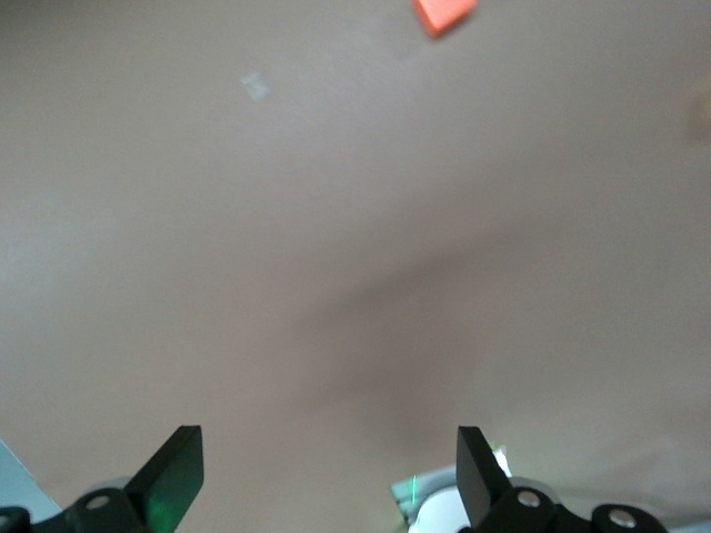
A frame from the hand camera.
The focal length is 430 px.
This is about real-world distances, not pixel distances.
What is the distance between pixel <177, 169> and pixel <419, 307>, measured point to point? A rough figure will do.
around 381 millimetres
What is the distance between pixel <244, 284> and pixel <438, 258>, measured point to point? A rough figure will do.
around 277 millimetres
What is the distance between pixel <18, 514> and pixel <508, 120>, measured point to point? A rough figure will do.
around 561 millimetres
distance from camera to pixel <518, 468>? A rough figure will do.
around 697 millimetres
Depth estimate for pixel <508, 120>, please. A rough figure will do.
around 530 millimetres
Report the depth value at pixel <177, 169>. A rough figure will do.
around 572 millimetres
